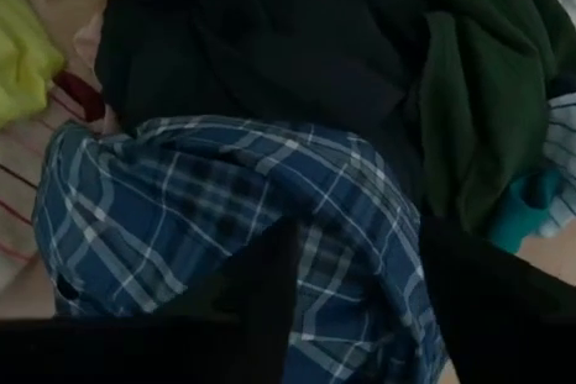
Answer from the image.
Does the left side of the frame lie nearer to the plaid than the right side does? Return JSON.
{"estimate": "yes"}
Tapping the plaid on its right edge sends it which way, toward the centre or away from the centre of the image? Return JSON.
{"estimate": "away from the centre"}
